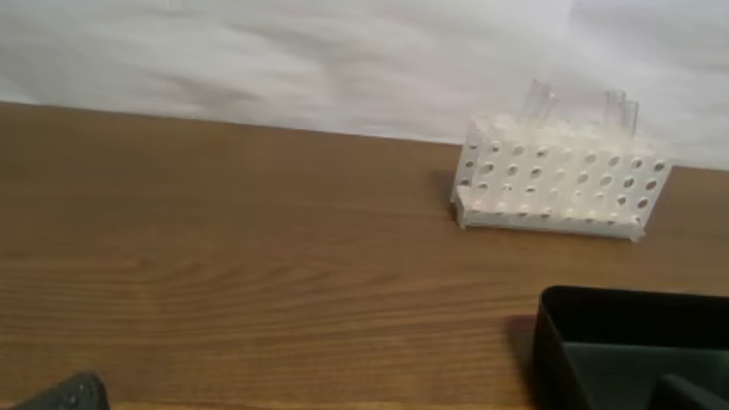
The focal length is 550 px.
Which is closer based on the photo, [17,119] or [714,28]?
[17,119]

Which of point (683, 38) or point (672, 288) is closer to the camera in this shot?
point (672, 288)

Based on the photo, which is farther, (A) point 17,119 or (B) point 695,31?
(B) point 695,31

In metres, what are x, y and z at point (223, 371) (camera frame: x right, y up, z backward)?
(-0.083, -0.098, -0.323)

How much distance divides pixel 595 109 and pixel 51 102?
2.034ft

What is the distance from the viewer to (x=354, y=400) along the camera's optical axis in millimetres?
318

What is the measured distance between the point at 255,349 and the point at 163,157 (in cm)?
27.2

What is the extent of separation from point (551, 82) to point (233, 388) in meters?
0.494

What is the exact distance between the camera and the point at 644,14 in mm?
597

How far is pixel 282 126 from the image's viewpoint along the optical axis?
63.8cm

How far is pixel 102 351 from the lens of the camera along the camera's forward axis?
12.79 inches

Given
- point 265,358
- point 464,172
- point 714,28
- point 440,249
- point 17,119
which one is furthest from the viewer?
point 714,28

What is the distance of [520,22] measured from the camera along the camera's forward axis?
23.37 inches

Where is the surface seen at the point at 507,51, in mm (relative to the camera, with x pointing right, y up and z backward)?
(158, 169, -608)

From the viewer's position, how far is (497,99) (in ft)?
2.084

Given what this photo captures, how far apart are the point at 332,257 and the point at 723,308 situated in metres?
0.280

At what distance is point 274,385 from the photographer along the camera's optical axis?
1.052 ft

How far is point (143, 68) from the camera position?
594 millimetres

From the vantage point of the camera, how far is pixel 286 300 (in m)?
0.384

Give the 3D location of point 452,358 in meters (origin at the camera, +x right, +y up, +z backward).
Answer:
(0.057, -0.099, -0.357)

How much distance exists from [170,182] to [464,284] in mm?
276

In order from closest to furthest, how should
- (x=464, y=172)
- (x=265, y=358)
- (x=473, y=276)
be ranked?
(x=265, y=358) → (x=473, y=276) → (x=464, y=172)

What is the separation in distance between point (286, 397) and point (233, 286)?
4.07 inches
